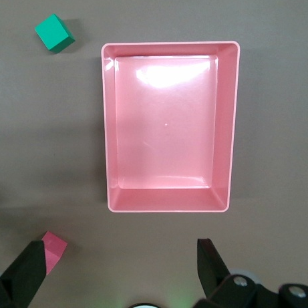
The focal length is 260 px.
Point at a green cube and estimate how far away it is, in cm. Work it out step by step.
Location: (55, 33)
Opposite edges: (42, 42), (65, 26)
Apparent size = √((65 - 42)² + (42 - 26)²) = 28 px
Actual size ≈ 5.6 cm
Distance = focal length · actual size / apparent size = 260 · 5.6 / 28 = 52.0 cm
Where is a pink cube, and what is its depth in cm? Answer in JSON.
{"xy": [51, 248], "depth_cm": 60.9}
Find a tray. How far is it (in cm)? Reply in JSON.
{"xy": [230, 127], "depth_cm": 48.0}
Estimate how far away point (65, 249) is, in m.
0.662
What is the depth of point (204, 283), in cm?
13.2
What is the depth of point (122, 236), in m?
0.648
